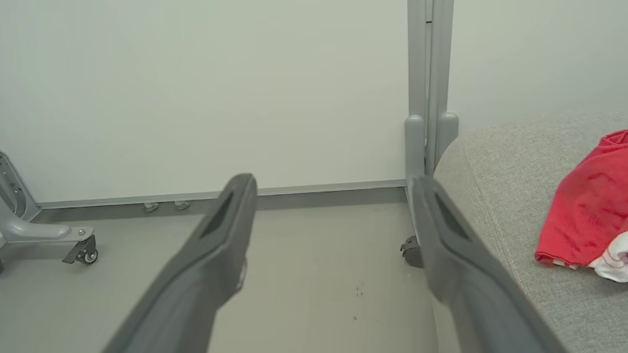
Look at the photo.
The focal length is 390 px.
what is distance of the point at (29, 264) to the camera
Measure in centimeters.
94.6 cm.
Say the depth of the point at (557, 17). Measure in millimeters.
The camera is 675 mm from the point at (557, 17).
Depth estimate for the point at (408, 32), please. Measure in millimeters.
Depth: 714 mm.
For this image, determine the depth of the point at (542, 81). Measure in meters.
It's about 0.742 m away.
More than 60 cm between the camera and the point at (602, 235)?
No
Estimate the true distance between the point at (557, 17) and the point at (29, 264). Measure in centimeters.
Estimated: 125.9 cm.
